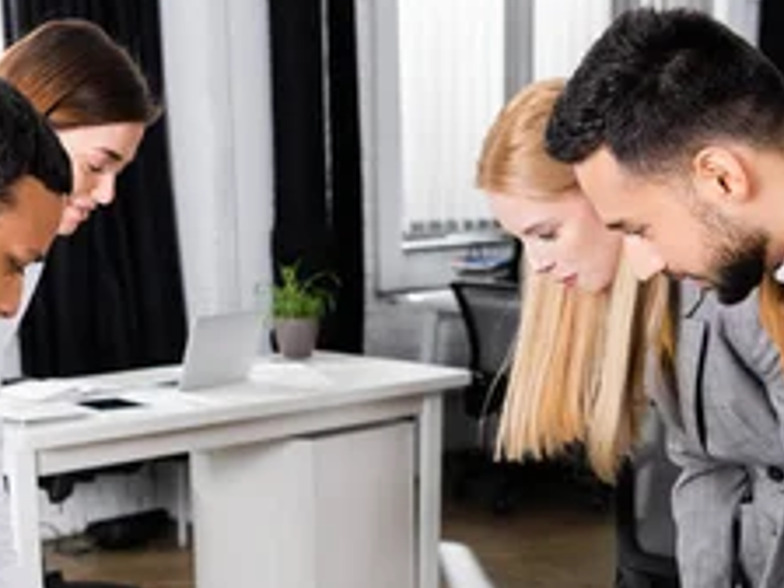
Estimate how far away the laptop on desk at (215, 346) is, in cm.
430.9
